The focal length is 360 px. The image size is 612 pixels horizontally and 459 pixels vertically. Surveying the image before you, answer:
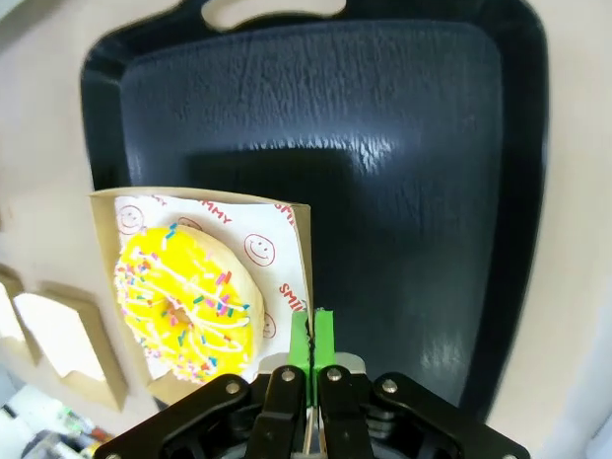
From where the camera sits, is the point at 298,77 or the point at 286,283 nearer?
the point at 286,283

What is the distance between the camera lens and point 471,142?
0.577 ft

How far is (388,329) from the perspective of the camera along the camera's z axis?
0.226 meters

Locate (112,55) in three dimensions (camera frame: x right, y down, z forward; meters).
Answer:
(-0.135, -0.122, 0.204)

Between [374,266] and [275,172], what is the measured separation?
0.082 m

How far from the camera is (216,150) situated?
22.0 cm

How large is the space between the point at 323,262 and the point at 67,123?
25.0 centimetres

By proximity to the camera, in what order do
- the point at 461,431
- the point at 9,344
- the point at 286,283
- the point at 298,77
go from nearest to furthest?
the point at 461,431 < the point at 286,283 < the point at 298,77 < the point at 9,344

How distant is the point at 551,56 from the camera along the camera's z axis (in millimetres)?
148

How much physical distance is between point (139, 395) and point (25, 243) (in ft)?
0.748

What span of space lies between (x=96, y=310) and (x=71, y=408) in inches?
12.41

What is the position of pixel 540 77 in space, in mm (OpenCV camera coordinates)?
(112, -73, 134)

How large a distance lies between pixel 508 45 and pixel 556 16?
1.74 inches

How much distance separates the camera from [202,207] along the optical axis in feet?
0.515

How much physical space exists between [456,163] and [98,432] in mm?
989

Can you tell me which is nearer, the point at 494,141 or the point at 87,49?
the point at 494,141

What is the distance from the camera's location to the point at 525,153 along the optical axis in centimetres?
15.6

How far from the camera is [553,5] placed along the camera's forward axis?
0.450 ft

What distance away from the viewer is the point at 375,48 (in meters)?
0.175

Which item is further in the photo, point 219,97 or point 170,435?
point 219,97

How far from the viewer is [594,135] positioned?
154 millimetres

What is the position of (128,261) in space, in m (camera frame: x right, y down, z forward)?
(-0.087, 0.015, 0.159)

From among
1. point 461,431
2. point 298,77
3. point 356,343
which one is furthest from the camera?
point 356,343
